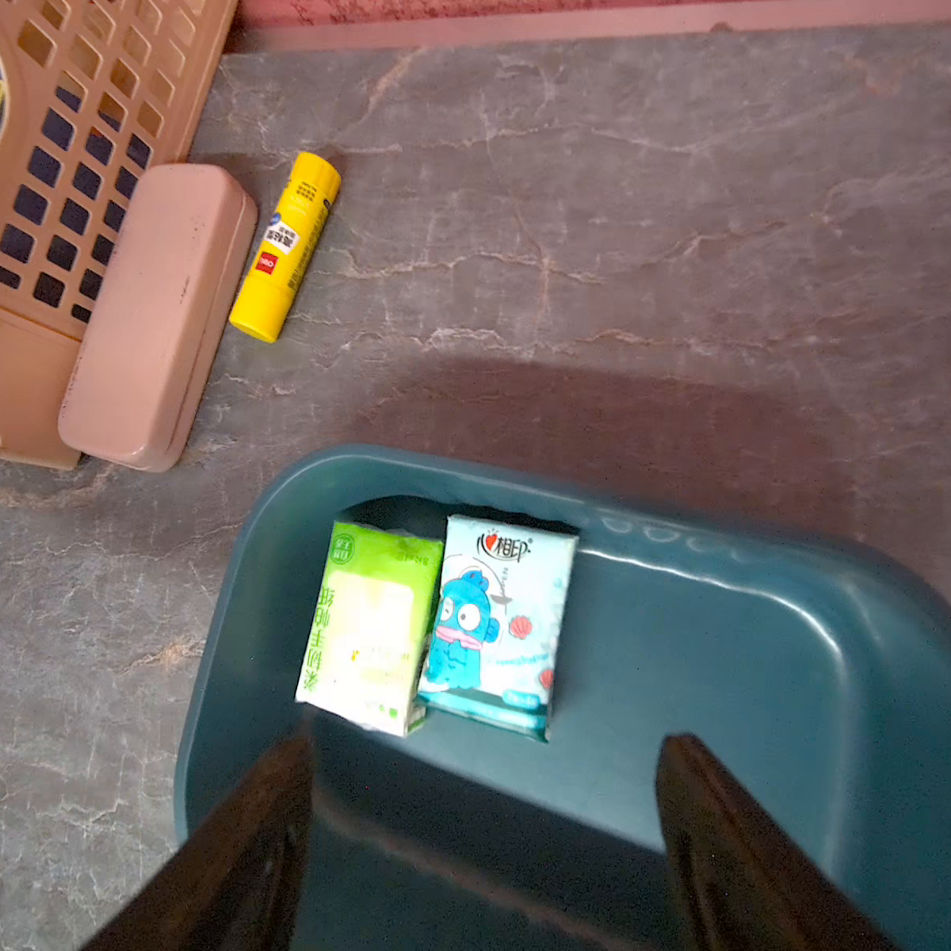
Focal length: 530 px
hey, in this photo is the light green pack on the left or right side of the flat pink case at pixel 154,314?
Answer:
right
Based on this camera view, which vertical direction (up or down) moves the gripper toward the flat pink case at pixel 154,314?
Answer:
up
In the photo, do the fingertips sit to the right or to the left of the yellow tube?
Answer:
right
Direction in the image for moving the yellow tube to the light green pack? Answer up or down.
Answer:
down
